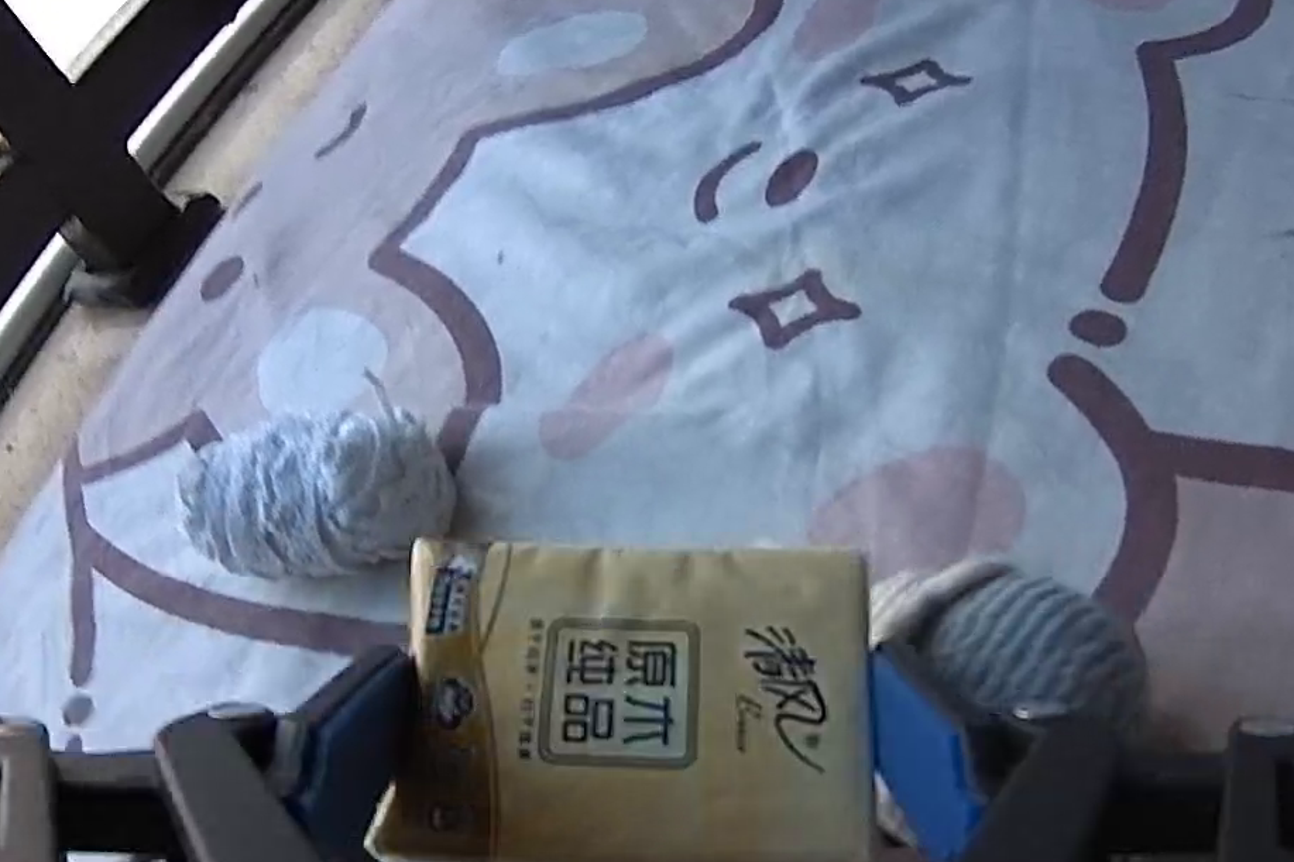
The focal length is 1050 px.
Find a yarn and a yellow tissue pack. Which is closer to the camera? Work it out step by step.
Yarn: pixel (313, 493), depth ≈ 25.9 cm
Yellow tissue pack: pixel (642, 715), depth ≈ 13.0 cm
Compare the depths: 13.0 < 25.9
Answer: yellow tissue pack
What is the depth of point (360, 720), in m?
0.114
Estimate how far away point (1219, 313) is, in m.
0.235
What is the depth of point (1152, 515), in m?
0.212
